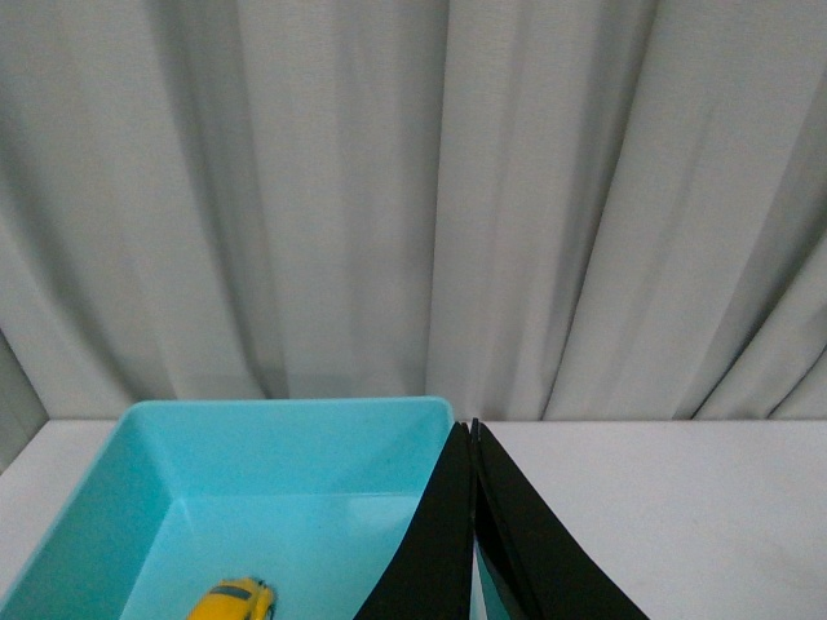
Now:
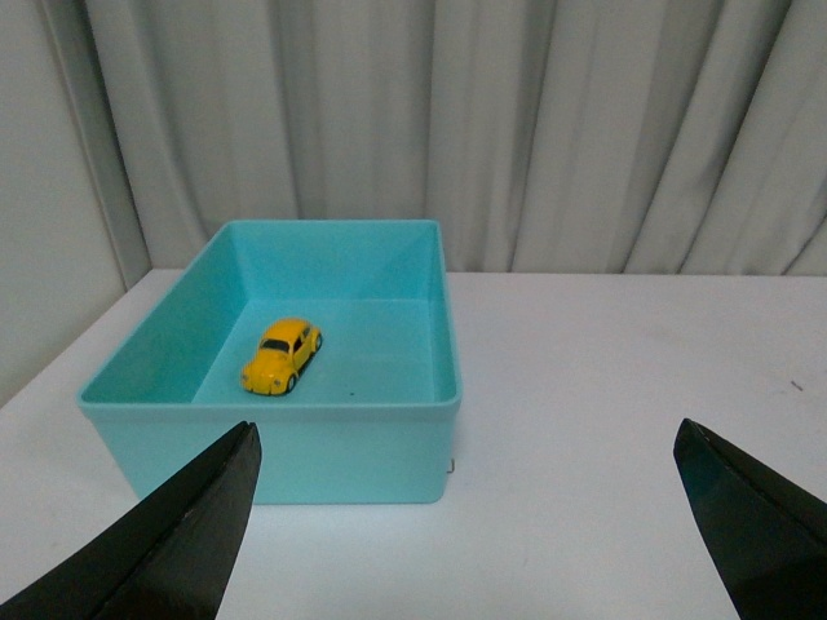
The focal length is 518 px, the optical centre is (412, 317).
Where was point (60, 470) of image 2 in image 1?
hidden
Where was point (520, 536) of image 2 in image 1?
out of view
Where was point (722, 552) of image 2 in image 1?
on the gripper
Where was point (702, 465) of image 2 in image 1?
on the gripper
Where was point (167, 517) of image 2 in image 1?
on the gripper
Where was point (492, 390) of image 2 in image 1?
hidden
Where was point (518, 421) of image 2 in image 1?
hidden
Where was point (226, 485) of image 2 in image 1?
on the gripper
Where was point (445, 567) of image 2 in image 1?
out of view
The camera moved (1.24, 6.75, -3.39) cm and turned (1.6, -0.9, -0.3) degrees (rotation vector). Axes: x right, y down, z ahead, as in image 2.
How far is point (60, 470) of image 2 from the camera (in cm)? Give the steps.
Same point in image 1: hidden, so can't triangulate
Depth ~ 41.6 cm
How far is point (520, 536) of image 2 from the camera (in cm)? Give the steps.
Same point in image 1: out of view, so can't triangulate
Depth ~ 37.2 cm
